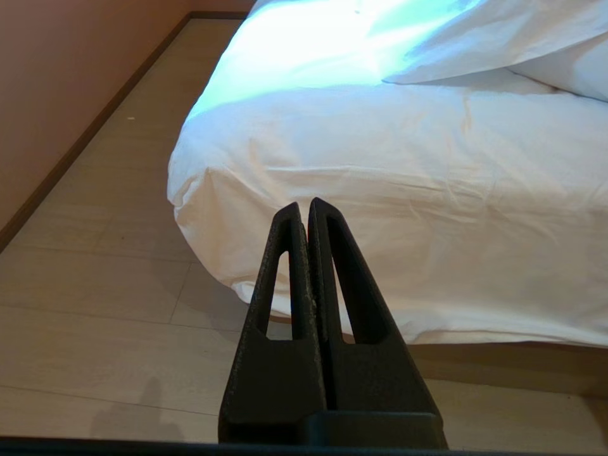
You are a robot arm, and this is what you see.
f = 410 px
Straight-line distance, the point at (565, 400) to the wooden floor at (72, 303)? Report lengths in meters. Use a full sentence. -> The wooden floor at (72, 303) lies at a distance from the point at (565, 400) of about 1.133 m.
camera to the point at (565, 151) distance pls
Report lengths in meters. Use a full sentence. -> Relative to the camera, the point at (565, 151) sits at a depth of 0.511 m.
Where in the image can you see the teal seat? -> This image doesn't seem to have a teal seat in it.
